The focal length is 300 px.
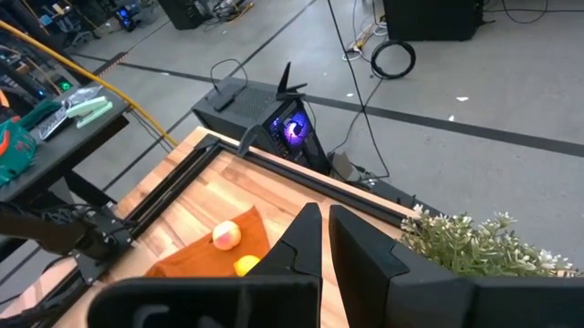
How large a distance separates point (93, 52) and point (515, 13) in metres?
6.742

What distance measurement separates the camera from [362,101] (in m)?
1.987

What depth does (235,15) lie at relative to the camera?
169.76 inches

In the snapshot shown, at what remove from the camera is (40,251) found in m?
2.252

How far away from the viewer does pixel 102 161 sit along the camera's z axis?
288.1cm

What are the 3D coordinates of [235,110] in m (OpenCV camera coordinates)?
(-0.225, -0.236, 1.248)

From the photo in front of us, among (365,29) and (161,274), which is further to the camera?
(365,29)

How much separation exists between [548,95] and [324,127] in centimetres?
119.4

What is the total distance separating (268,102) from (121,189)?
189.7 centimetres

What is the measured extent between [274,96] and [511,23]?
5.994ft

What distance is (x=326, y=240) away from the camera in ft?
0.252

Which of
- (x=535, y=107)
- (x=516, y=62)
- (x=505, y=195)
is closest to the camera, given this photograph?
(x=505, y=195)

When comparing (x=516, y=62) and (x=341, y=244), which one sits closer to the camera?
(x=341, y=244)

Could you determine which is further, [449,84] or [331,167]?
[449,84]

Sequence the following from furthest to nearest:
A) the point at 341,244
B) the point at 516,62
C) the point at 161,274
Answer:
the point at 516,62 → the point at 161,274 → the point at 341,244

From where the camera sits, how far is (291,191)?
613mm

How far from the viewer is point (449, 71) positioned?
6.140ft

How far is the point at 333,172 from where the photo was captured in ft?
4.754

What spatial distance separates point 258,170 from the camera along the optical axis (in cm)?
69.2

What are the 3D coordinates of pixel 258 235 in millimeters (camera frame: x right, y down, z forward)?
(-59, 131, 568)

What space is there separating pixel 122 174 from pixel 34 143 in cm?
185.8

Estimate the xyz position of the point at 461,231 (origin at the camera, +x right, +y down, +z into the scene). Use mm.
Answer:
(138, 52, 238)

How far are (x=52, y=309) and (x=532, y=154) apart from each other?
1.775 metres
